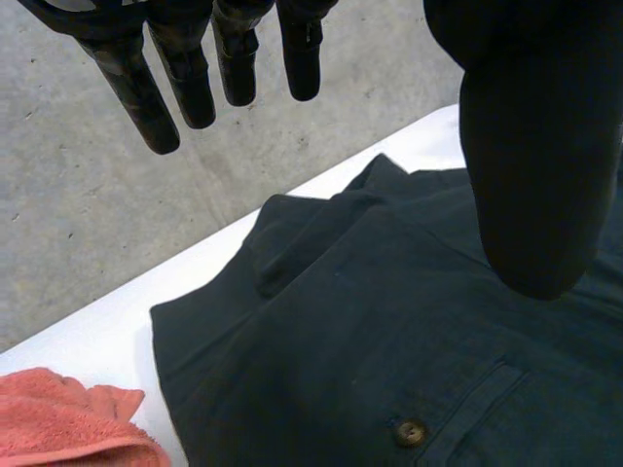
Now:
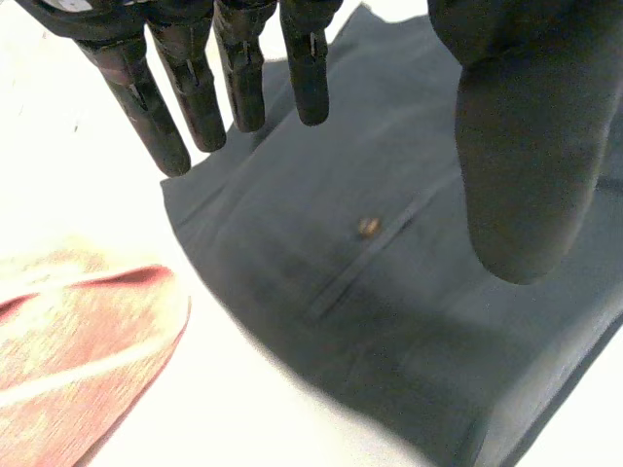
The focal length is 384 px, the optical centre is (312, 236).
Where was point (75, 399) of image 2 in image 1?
out of view
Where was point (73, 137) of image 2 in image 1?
[63, 245]
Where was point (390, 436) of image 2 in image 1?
out of view
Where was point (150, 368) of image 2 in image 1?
out of view
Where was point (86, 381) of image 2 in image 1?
out of view
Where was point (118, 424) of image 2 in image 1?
out of view
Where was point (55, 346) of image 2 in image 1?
out of view
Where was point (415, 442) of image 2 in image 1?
out of view
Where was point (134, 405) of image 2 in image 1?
out of view
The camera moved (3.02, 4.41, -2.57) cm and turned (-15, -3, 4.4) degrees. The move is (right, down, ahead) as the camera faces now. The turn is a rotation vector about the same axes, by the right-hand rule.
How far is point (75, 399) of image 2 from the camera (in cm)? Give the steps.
Match in image 1: out of view, so can't triangulate
Depth ≈ 20.2 cm
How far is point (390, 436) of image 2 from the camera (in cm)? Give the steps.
Match in image 1: out of view, so can't triangulate
Depth ≈ 16.8 cm
